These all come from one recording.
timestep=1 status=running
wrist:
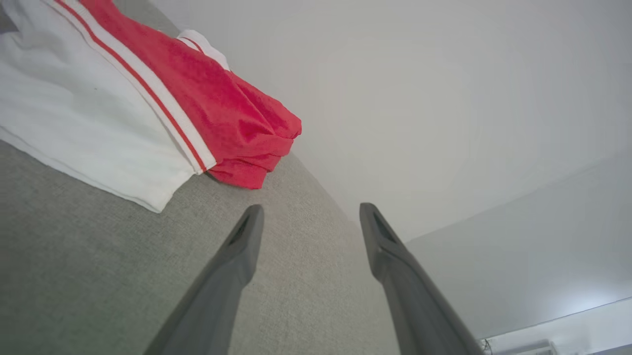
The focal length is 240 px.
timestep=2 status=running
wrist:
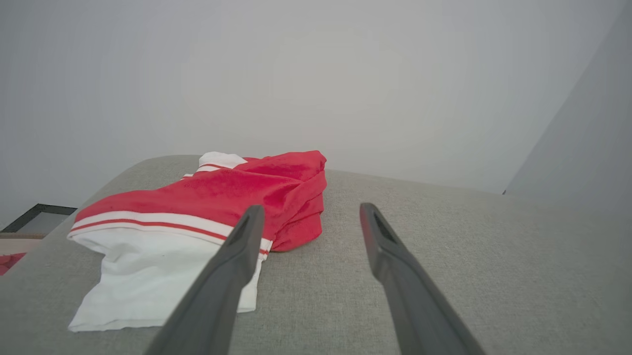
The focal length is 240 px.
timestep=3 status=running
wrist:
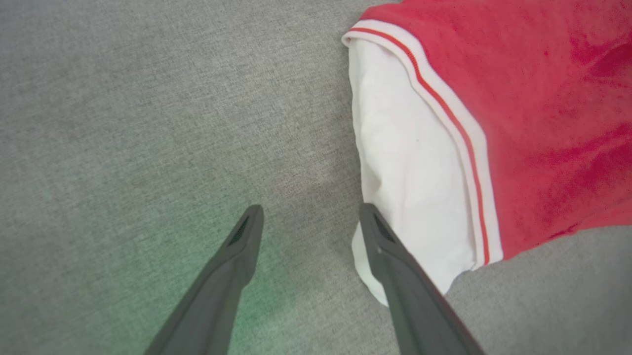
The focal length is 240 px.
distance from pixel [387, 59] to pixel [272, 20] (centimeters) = 8.1
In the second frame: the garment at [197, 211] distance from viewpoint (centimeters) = 22.7
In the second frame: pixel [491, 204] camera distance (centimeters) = 39.1
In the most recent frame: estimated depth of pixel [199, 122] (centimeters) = 13.4
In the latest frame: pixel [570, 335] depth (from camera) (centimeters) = 16.3
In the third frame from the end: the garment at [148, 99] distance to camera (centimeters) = 17.4
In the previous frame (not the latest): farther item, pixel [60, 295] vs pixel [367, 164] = pixel [367, 164]
